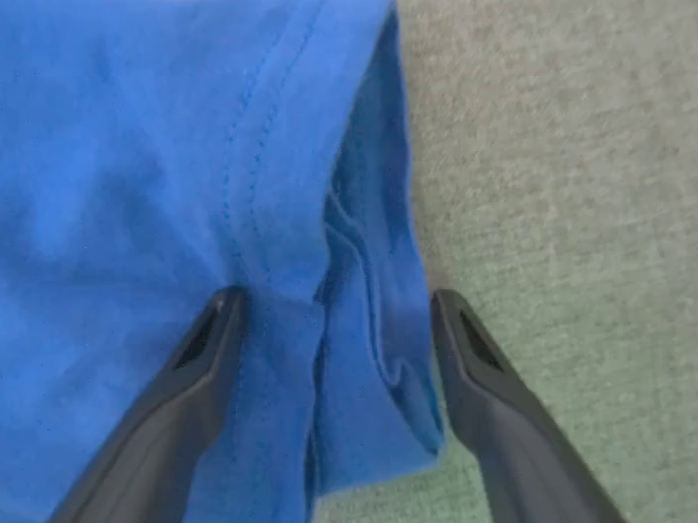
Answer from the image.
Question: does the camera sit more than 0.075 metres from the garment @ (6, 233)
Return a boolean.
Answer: True

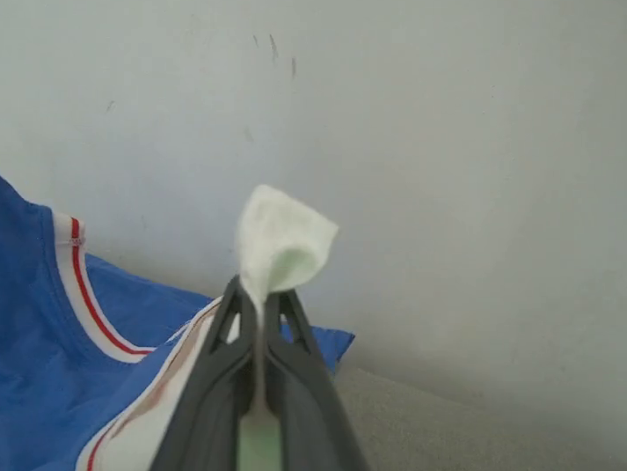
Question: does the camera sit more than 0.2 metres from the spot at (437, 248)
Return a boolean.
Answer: True

